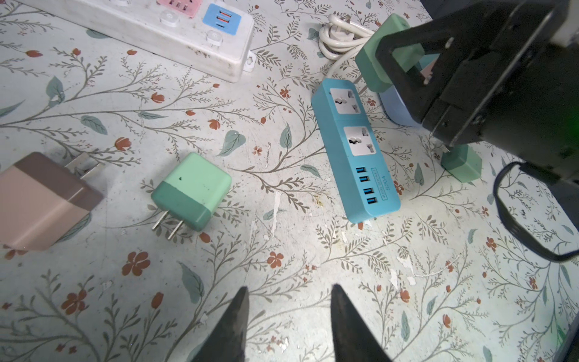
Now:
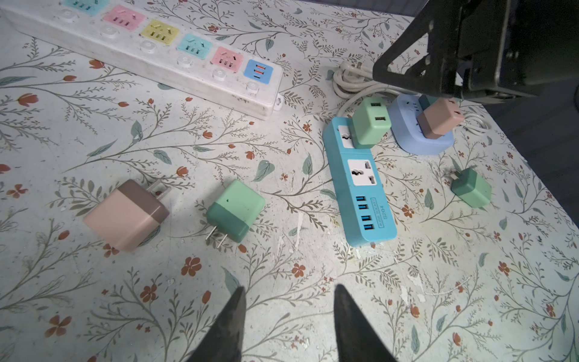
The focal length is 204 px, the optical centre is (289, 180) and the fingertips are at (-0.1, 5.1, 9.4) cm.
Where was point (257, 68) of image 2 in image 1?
[221, 15]
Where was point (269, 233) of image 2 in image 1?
[239, 218]
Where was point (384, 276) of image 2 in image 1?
[372, 259]
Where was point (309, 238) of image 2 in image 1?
[287, 221]
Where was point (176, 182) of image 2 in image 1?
[115, 157]
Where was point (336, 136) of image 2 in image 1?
[328, 100]
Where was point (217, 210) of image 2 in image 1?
[166, 191]
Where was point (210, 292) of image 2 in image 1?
[163, 293]
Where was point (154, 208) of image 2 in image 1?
[74, 191]
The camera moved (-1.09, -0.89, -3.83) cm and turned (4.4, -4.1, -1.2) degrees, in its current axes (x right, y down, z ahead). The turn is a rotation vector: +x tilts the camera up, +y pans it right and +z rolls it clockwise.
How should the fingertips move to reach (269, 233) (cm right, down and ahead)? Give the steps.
Match in image 1: (239, 218)
Lens distortion: small
Without the rotation = (239, 218) rotated by (-4.4, 4.1, 1.2) degrees = (253, 233)
Shift in x = 253 - 269 = -16 px
Pixels from centre = 253 - 289 = -36 px
Depth = (focal length * move right - pixels from centre * move ahead) / shift = (204 * (-1.09) - (-36) * (-3.83)) / (-16) = (-222.36 - 137.88) / (-16) = -360.24 / (-16) = 22.5 cm
Right of the camera ≈ -2.2 cm
Down from the camera ≈ 5.4 cm
From the fingertips = (right, down, depth) - fingertips = (-2.2, 5.4, 22.5) - (-0.1, 5.1, 9.4) = (-2.1, 0.3, 13.1) cm
Is that point where the fingertips would close? no
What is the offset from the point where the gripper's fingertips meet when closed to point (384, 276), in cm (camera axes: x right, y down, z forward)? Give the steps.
Match in image 1: (372, 259)
Lens distortion: small
Without the rotation = (372, 259) rotated by (-4.4, 4.1, 1.2) degrees = (391, 283)
Shift in x = 391 - 384 = 7 px, too small to triangulate
Depth by eye ≈ 23.9 cm
Right of the camera ≈ 11.1 cm
Down from the camera ≈ 10.5 cm
From the fingertips = (right, down, depth) - fingertips = (11.1, 10.5, 23.9) - (-0.1, 5.1, 9.4) = (11.2, 5.4, 14.5) cm
Is that point where the fingertips would close? no
